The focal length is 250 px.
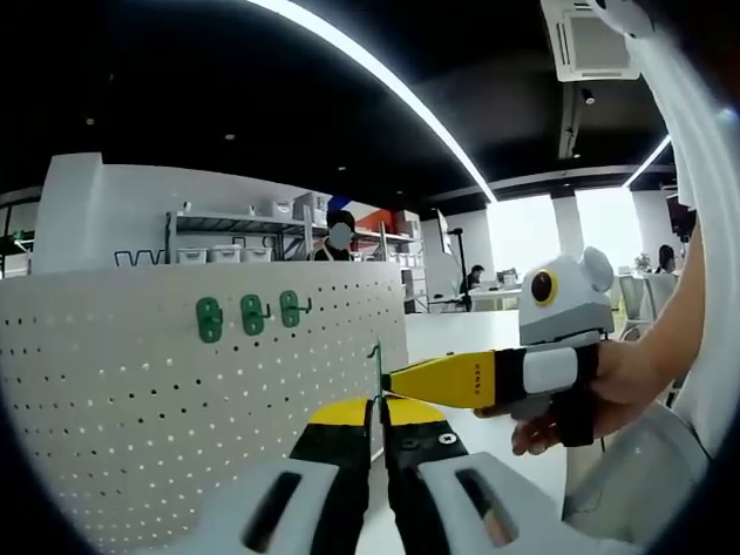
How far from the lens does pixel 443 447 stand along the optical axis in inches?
2.36

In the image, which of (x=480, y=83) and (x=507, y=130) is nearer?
(x=480, y=83)

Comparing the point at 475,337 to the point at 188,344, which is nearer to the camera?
the point at 188,344

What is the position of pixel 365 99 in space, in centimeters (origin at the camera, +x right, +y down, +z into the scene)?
(-5.3, -181.8, 205.8)

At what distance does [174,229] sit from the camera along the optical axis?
155.3 centimetres

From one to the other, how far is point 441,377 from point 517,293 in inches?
135.79

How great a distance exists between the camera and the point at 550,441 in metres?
0.12

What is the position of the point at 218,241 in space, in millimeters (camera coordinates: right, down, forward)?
(-1723, -420, 2434)

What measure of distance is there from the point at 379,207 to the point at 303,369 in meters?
4.90

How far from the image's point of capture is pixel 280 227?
2.77 m

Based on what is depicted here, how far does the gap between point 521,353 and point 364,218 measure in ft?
14.74

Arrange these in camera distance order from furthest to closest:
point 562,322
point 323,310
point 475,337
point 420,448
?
1. point 475,337
2. point 323,310
3. point 562,322
4. point 420,448

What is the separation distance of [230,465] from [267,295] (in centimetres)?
21.1

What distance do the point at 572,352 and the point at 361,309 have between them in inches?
12.89

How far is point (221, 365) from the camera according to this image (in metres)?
0.21

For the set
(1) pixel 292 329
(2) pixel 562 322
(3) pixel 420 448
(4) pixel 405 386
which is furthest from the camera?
(1) pixel 292 329

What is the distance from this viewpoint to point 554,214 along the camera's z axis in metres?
4.34

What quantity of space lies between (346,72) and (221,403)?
2.43 meters

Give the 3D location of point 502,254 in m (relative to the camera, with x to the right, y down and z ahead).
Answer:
(2.951, -0.534, 4.966)

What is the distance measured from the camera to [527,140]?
9.511ft

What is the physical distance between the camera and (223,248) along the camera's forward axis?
1.93 meters

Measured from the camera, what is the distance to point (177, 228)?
1837 mm

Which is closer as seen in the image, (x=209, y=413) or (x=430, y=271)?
(x=209, y=413)
